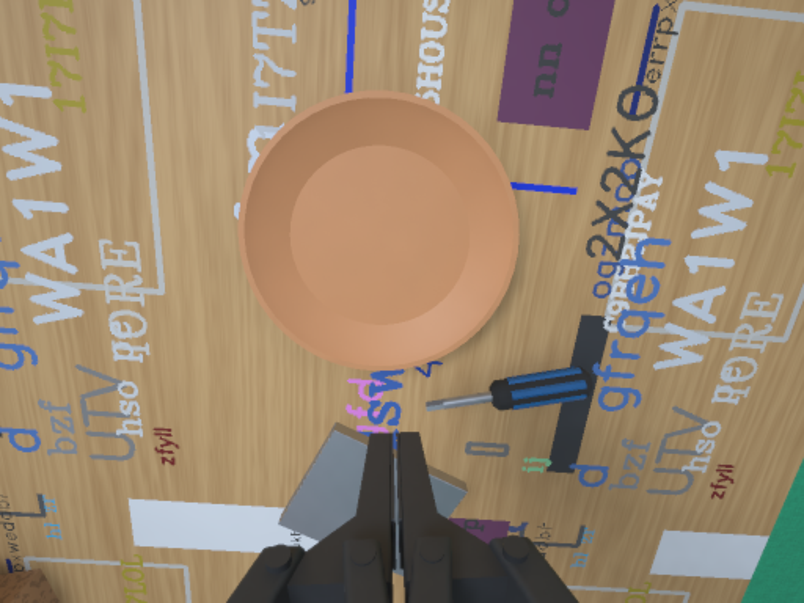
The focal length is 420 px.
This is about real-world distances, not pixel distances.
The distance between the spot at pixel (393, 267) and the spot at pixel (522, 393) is 9.8 cm.
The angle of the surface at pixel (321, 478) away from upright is 90°.
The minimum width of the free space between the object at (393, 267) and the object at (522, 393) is 2.6 cm.
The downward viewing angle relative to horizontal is 73°.
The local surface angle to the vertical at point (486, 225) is 63°.
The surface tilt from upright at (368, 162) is 90°.
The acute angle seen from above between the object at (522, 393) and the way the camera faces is 83°.
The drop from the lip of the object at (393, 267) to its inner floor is 1.1 cm.
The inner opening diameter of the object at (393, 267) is 13.2 cm.
